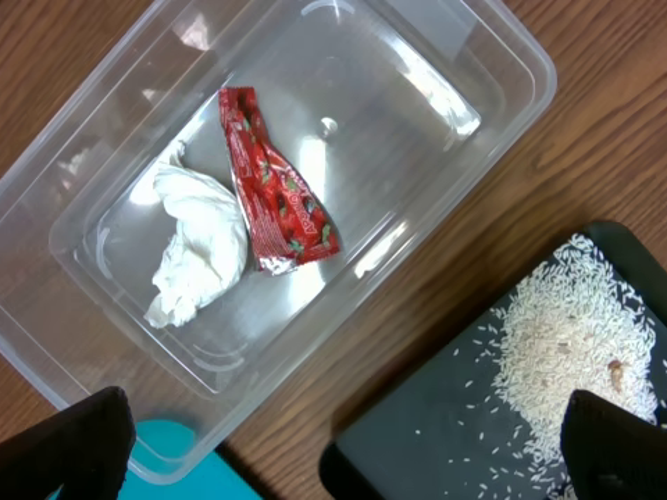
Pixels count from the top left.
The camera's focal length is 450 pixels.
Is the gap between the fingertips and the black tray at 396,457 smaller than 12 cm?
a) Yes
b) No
b) No
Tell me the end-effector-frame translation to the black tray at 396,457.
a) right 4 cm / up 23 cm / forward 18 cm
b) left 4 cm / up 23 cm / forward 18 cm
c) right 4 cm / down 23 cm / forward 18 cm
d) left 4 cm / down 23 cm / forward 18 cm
c) right 4 cm / down 23 cm / forward 18 cm
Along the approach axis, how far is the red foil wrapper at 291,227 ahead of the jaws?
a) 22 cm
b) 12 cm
a) 22 cm
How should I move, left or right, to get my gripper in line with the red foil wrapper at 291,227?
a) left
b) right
a) left
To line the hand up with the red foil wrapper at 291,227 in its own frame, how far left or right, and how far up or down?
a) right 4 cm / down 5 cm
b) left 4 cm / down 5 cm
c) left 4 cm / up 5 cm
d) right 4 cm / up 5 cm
b) left 4 cm / down 5 cm
